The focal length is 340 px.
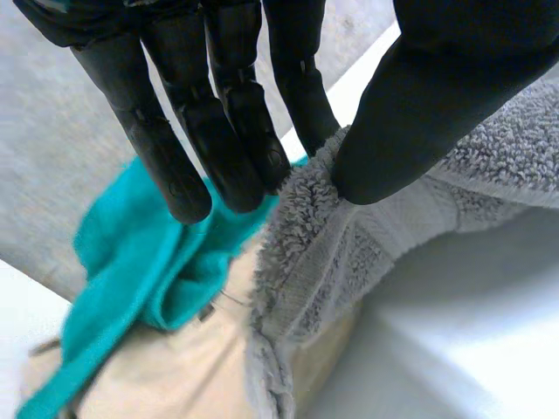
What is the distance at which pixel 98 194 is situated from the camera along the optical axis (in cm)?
60.0

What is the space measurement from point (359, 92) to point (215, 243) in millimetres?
406

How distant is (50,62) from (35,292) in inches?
14.64

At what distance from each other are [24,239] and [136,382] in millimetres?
485

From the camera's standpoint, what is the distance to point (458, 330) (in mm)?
200

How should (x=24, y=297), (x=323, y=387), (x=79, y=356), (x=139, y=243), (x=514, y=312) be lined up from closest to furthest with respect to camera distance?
(x=514, y=312), (x=323, y=387), (x=79, y=356), (x=139, y=243), (x=24, y=297)

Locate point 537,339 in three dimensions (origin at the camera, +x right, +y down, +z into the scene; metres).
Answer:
(0.132, 0.065, 0.174)

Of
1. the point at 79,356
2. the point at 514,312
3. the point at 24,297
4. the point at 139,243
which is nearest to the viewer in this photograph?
the point at 514,312

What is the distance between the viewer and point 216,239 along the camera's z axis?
0.342 m

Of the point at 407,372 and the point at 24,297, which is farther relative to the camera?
the point at 24,297

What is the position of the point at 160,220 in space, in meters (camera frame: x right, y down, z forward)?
(-0.113, 0.007, 0.322)

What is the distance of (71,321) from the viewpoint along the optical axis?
1.001 feet

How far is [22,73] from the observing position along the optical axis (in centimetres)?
52.5

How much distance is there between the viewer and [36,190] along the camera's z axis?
56.1 cm

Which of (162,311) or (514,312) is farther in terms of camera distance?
(162,311)

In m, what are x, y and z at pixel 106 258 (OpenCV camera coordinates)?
(-0.180, 0.048, 0.355)

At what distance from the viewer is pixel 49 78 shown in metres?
0.540

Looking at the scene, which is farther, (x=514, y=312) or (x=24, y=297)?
(x=24, y=297)

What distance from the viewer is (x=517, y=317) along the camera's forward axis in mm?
185

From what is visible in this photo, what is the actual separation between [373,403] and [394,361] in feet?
0.091

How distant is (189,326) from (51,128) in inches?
18.37

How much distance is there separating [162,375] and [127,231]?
0.166 m

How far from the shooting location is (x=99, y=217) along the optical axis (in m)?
0.345
